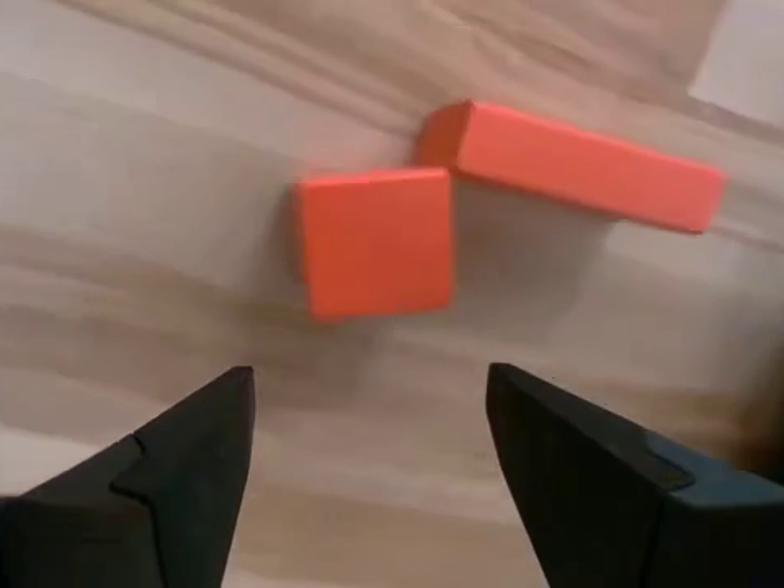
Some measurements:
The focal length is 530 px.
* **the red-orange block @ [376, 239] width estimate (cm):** 3.1
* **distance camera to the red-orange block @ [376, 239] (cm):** 10.8
